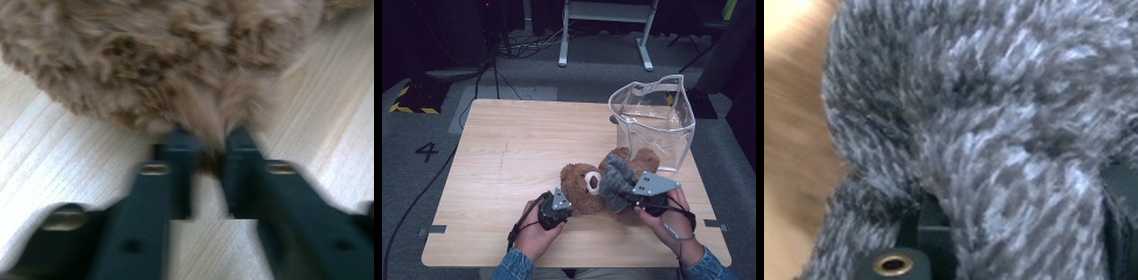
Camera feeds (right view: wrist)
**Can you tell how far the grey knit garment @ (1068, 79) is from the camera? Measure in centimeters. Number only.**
8.2

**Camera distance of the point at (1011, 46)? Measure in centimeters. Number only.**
8.4

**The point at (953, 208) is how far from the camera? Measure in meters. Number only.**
0.078

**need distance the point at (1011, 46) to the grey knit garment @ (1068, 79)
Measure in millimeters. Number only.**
12

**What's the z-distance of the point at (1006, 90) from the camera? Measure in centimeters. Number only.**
8.3

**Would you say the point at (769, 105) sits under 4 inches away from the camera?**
Nope.

